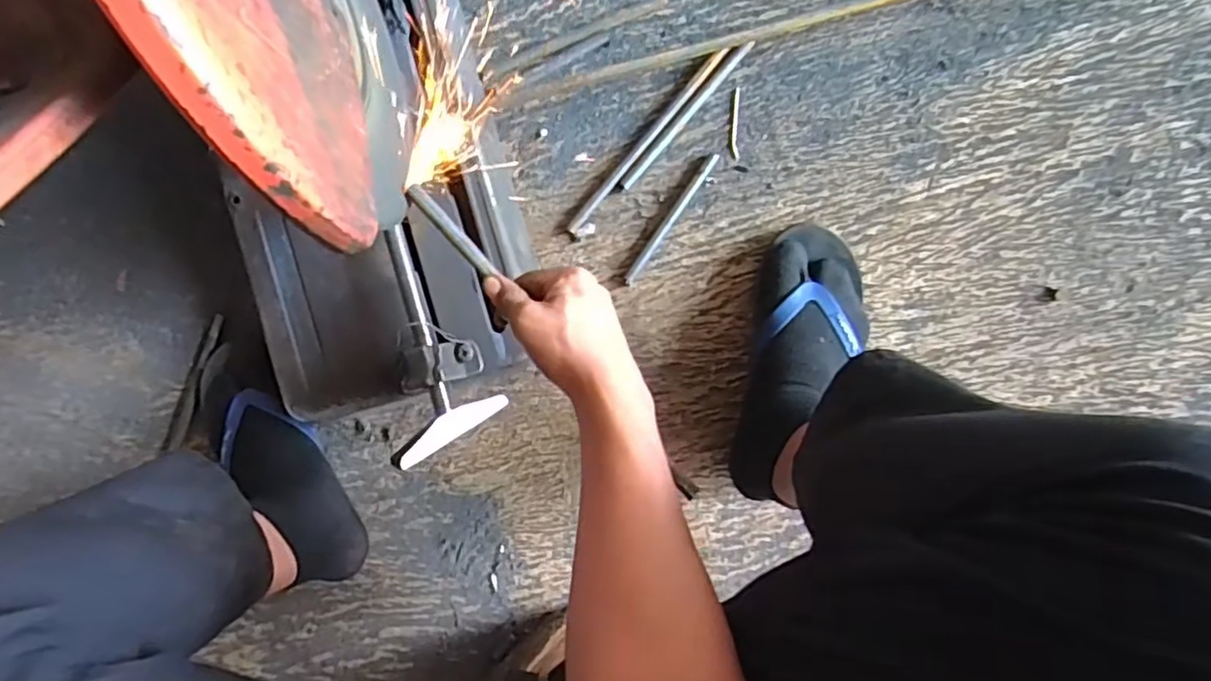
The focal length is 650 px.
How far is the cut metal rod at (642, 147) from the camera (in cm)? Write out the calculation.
Edges: (721, 49), (568, 233)
Actual span ≈ 24.1 cm
Span in the image = √((721 - 568)² + (233 - 49)²) = 239 px
Distance = focal length · actual span / span in the image = 650 · 24.1 / 239 = 65.5 cm
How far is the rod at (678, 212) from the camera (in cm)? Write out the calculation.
Edges: (716, 154), (624, 284)
Actual span ≈ 16.0 cm
Span in the image = √((716 - 624)² + (284 - 154)²) = 159 px
Distance = focal length · actual span / span in the image = 650 · 16.0 / 159 = 65.4 cm
